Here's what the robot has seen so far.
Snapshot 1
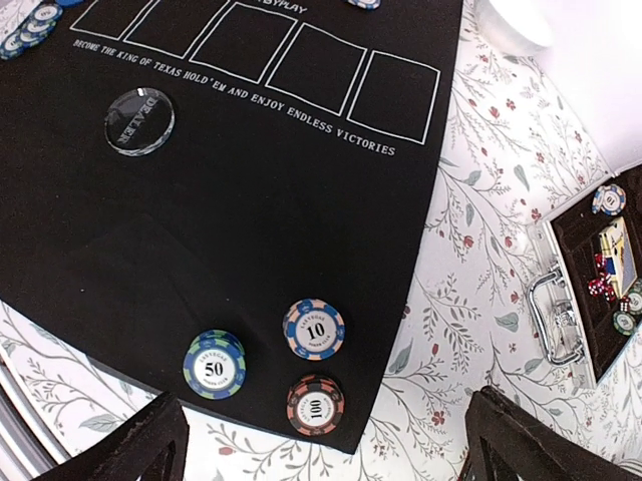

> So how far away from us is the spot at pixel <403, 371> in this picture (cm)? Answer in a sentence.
The spot at pixel <403, 371> has a depth from the camera of 25.4 centimeters.
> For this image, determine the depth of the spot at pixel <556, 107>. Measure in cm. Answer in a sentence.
The picture puts the spot at pixel <556, 107> at a depth of 38.4 centimeters.
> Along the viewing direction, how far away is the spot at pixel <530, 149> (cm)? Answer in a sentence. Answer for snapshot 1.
Along the camera's viewing axis, the spot at pixel <530, 149> is 34.5 centimeters out.
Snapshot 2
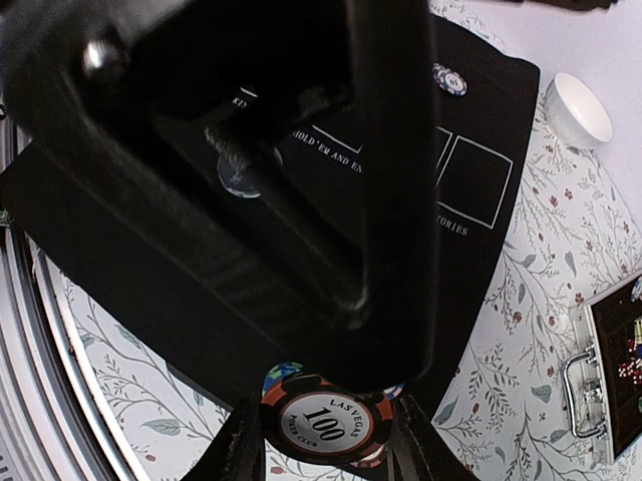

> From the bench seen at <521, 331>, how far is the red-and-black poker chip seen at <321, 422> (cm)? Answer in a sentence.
The estimated distance from the red-and-black poker chip seen at <321, 422> to the bench seen at <521, 331> is 29.7 centimeters.
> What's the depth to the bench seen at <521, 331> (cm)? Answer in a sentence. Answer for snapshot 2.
The bench seen at <521, 331> appears at a camera distance of 29.9 centimeters.
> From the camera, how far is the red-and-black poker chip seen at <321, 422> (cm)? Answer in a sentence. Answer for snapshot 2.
Seen from the camera, the red-and-black poker chip seen at <321, 422> lies at a depth of 8.8 centimeters.
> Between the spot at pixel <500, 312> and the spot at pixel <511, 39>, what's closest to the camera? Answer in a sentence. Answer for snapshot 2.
In the depth comparison of the spot at pixel <500, 312> and the spot at pixel <511, 39>, the closer one is the spot at pixel <500, 312>.
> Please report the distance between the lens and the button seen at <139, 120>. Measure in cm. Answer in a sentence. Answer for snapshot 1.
From the lens, the button seen at <139, 120> is about 23.6 centimeters away.
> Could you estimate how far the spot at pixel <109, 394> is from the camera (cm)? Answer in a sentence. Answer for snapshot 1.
From the lens, the spot at pixel <109, 394> is about 19.6 centimeters away.
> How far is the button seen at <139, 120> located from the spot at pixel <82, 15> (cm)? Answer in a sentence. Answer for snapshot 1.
A straight line from the button seen at <139, 120> to the spot at pixel <82, 15> would be 17.9 centimeters long.
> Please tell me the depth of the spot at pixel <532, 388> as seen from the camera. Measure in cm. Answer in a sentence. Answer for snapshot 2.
Judging by eye, the spot at pixel <532, 388> is 28.1 centimeters from the camera.
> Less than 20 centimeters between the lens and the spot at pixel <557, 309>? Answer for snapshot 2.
no
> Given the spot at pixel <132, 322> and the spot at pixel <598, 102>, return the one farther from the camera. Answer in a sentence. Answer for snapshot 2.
Between the spot at pixel <132, 322> and the spot at pixel <598, 102>, the more distant from the lens is the spot at pixel <598, 102>.
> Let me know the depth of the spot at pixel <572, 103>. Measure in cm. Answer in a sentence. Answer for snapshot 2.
From where the picture was taken, the spot at pixel <572, 103> is about 38.9 centimeters away.
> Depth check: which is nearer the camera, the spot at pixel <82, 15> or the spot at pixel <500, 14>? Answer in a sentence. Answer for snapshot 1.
Measured from the camera, the closer of the spot at pixel <82, 15> and the spot at pixel <500, 14> is the spot at pixel <82, 15>.
